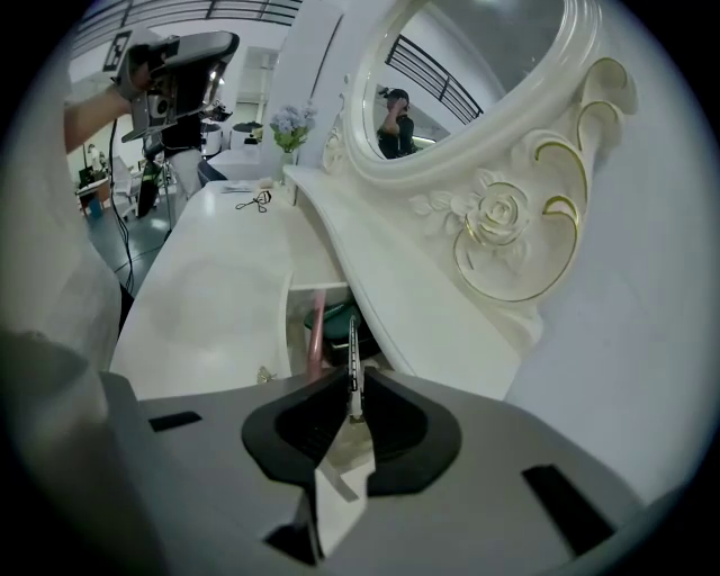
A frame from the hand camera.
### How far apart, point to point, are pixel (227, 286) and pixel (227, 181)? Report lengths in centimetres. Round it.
In the real scene, pixel (227, 286) and pixel (227, 181) are separated by 57 cm, point to point.

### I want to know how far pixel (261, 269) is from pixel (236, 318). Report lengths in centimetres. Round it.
Measured point to point, pixel (261, 269) and pixel (236, 318) are 10 cm apart.

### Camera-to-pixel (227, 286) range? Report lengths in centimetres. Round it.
As far as I can tell, pixel (227, 286) is 21 cm from the camera.

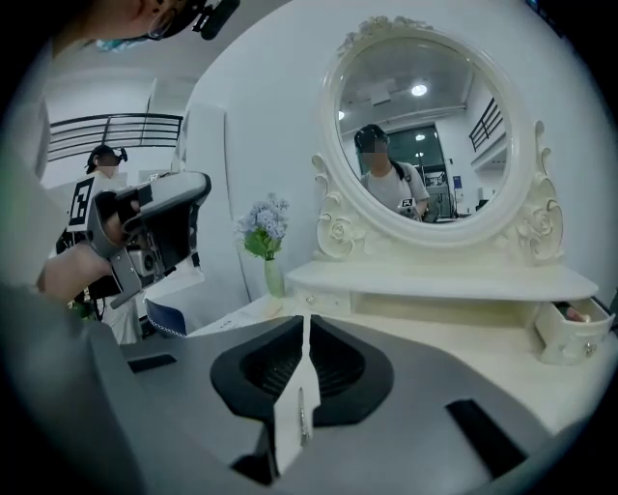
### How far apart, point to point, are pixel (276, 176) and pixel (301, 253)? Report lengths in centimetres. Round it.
In the real scene, pixel (276, 176) and pixel (301, 253) are separated by 32 cm, point to point.

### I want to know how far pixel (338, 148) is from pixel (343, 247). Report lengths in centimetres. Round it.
Measured point to point, pixel (338, 148) and pixel (343, 247) are 28 cm apart.

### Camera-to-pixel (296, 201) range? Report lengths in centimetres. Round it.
As far as I can tell, pixel (296, 201) is 51 cm from the camera.

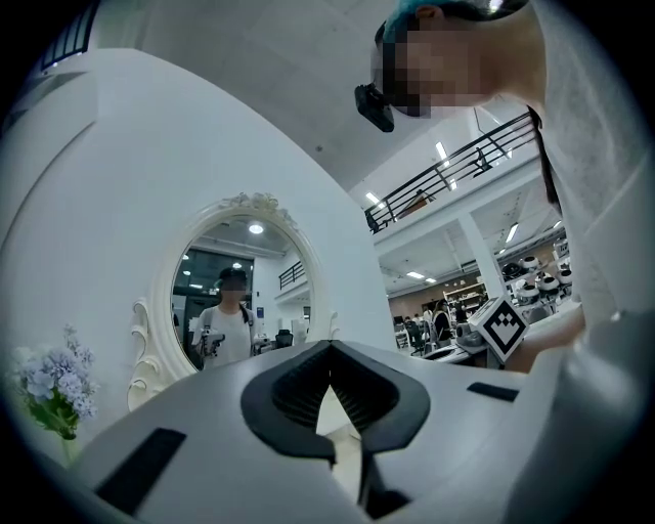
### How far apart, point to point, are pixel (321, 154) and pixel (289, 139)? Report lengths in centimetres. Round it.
In the real scene, pixel (321, 154) and pixel (289, 139) are separated by 339 cm, point to point.

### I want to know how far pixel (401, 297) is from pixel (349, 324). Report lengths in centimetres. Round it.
Measured point to point, pixel (401, 297) and pixel (349, 324) are 623 cm apart.

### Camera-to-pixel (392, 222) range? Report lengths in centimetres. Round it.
As far as I can tell, pixel (392, 222) is 324 cm from the camera.

